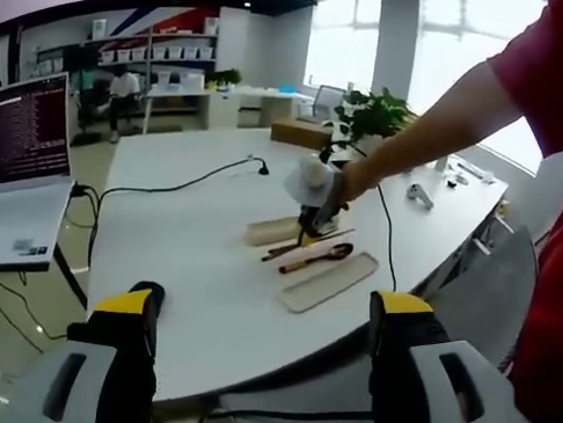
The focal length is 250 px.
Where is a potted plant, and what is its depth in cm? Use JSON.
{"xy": [370, 118], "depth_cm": 117.1}
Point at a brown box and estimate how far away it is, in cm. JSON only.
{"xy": [302, 133], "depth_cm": 119.7}
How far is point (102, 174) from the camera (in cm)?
213.9
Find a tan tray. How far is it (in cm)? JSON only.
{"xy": [323, 286], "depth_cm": 42.8}
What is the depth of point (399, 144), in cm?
33.9
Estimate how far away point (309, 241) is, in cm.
48.1
